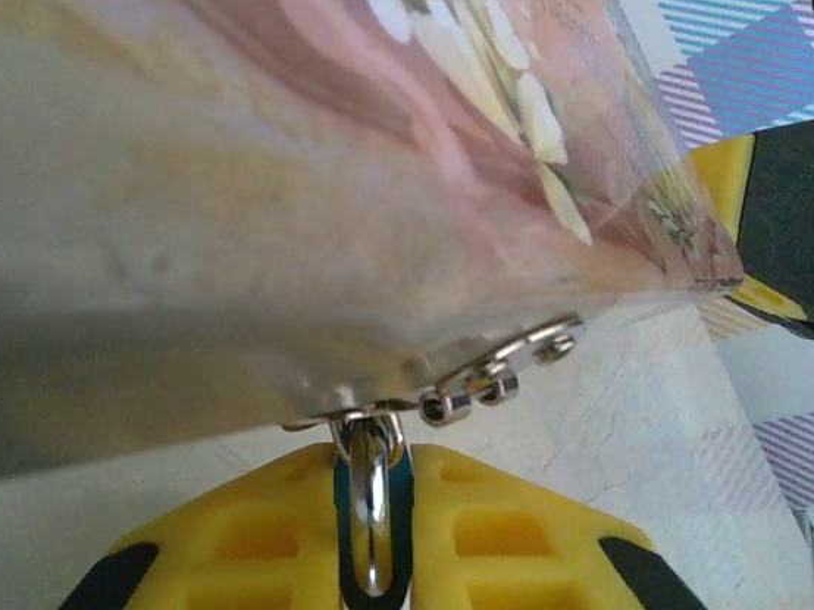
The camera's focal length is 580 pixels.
Determine how far the end effector tips are from the metal shackle at <372, 494>. Use mm. Roughly is fine.
Answer: Roughly 24 millimetres.
